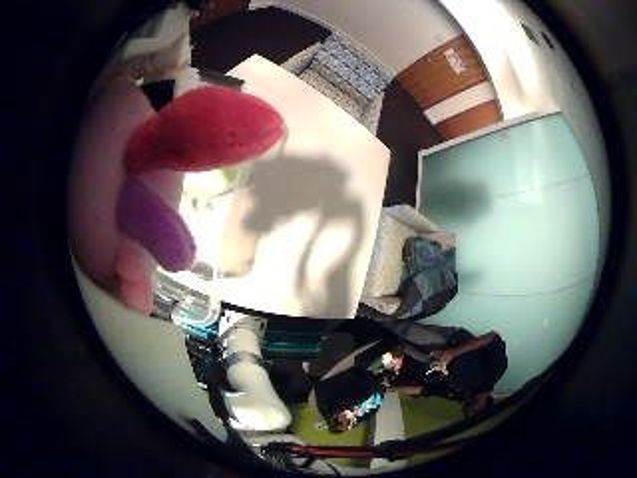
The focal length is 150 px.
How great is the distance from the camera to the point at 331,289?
46.2 cm

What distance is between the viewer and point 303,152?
48.6 centimetres

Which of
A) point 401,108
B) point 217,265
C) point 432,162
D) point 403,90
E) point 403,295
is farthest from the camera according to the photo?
point 403,90

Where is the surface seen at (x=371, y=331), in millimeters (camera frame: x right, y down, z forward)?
(381, 1427, 1293)

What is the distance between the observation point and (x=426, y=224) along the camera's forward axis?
3.991ft

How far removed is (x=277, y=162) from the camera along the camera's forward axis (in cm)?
43.2

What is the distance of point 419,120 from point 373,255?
3978 millimetres

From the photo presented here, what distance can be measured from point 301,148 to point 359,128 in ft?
1.105

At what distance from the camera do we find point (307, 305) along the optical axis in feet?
1.337

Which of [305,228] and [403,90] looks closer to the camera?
[305,228]

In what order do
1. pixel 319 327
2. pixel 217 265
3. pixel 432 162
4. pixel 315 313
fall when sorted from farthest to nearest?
pixel 432 162, pixel 319 327, pixel 315 313, pixel 217 265

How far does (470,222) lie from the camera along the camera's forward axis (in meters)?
1.525

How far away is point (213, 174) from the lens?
0.281 m

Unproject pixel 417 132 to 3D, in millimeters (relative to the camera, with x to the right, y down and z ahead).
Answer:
(1926, -1682, 3109)

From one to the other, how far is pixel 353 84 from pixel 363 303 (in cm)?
188.3

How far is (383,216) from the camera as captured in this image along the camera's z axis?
48.12 inches

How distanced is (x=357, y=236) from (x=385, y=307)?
70.2 centimetres

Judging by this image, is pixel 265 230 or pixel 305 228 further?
pixel 305 228

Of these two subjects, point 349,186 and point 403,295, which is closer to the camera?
point 349,186

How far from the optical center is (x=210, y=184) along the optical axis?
272 millimetres

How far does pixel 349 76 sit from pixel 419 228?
5.026 ft

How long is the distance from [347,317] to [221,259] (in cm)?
47.1

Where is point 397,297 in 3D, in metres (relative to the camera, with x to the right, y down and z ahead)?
(0.482, 0.761, 1.014)
